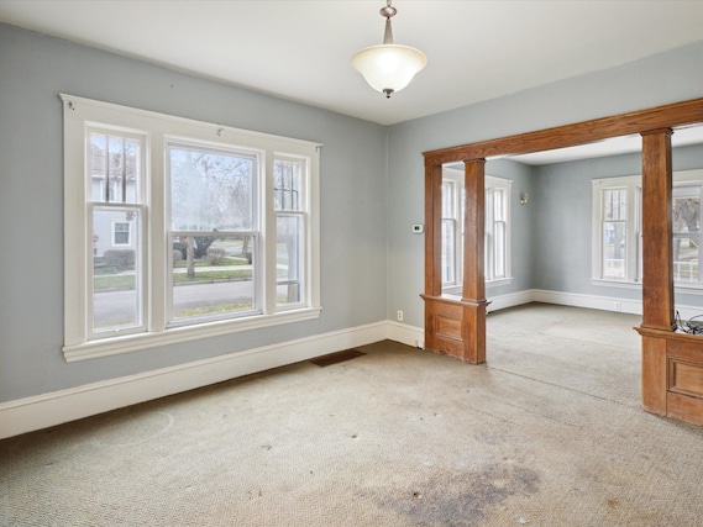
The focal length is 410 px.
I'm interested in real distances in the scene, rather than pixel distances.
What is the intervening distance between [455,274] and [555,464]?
4.07m

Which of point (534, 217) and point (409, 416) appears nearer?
point (409, 416)

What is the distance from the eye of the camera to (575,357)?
4463mm

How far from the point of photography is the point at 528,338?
528 cm

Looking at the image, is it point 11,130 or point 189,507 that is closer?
point 189,507

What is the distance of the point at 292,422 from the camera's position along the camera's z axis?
2985 mm

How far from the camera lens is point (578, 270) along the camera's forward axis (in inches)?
294

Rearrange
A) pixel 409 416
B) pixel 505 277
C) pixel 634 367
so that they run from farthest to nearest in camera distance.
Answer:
pixel 505 277 → pixel 634 367 → pixel 409 416

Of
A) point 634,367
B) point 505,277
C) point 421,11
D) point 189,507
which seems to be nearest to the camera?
point 189,507

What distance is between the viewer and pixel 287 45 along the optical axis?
3.01m

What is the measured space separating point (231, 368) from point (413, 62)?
9.99ft

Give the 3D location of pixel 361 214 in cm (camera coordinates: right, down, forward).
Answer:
(12, -59, 494)

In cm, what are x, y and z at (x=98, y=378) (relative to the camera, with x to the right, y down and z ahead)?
(-190, 86, 318)

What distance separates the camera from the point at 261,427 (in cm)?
292

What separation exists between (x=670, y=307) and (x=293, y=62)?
3.43 m

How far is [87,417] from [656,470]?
148 inches

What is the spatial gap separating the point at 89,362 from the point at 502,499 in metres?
2.95

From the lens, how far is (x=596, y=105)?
11.0ft

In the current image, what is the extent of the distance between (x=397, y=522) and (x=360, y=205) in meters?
3.55

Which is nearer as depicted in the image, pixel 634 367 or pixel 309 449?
pixel 309 449

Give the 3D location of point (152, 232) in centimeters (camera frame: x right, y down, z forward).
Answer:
(-161, -25, 342)

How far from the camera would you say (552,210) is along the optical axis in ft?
25.5

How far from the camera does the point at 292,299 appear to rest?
14.6ft
